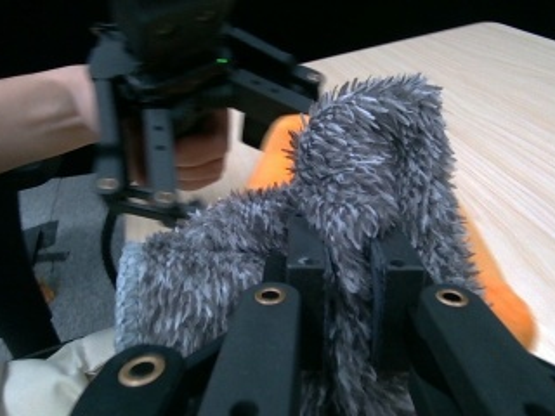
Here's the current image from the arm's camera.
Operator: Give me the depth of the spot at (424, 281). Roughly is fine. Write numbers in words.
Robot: Seven centimetres
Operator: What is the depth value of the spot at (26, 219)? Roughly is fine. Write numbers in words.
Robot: One hundred fifty-seven centimetres
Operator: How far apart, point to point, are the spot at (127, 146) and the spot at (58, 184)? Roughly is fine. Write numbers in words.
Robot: One hundred eighty-one centimetres
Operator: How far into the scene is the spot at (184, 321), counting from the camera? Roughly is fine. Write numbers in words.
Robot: Eight centimetres
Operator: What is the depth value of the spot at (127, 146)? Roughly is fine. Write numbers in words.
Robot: Seventeen centimetres
